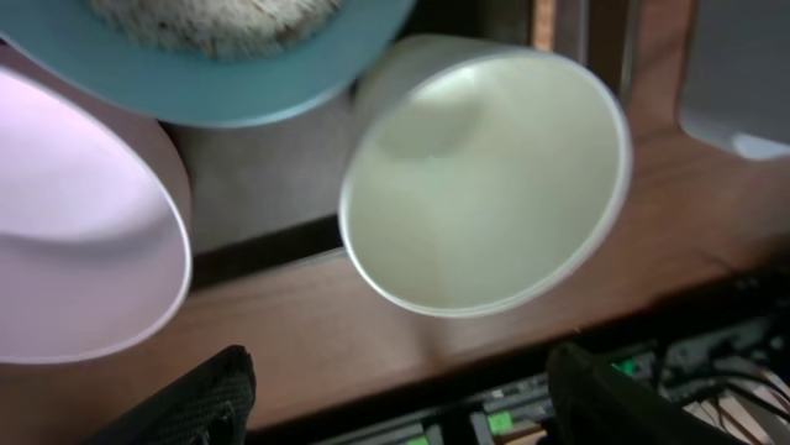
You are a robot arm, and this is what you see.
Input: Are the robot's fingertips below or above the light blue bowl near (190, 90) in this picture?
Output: below
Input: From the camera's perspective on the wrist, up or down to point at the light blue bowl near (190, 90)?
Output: up
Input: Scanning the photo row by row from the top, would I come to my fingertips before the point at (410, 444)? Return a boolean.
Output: true
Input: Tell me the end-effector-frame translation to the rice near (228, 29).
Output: 5.5 cm left; 7.2 cm up; 7.4 cm forward
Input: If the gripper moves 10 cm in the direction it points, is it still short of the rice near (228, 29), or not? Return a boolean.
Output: false
